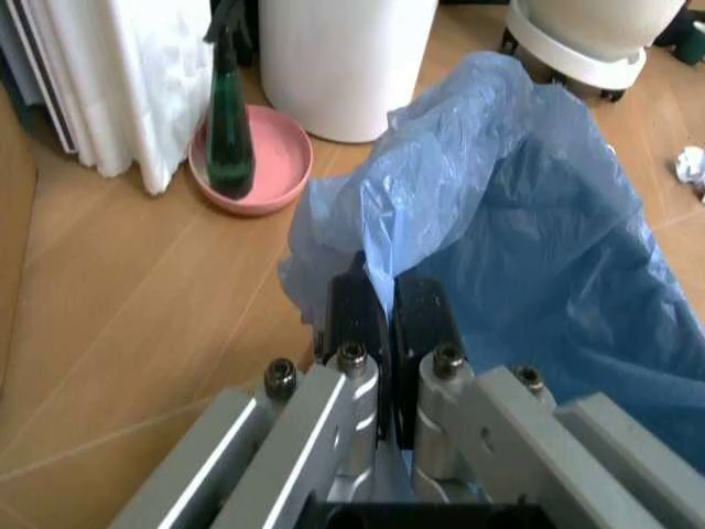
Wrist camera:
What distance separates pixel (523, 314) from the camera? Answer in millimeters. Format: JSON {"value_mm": 250}
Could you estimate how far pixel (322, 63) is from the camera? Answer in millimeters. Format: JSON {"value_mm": 635}
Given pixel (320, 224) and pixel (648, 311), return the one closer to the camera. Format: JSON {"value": "pixel (320, 224)"}
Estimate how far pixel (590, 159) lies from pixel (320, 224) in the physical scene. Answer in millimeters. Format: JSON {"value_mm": 168}
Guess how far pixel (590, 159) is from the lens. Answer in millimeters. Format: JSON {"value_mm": 196}
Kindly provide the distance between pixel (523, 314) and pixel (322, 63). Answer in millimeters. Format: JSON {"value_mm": 514}
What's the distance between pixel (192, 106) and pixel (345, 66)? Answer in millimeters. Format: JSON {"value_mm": 266}
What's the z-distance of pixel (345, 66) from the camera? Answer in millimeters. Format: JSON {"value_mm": 632}
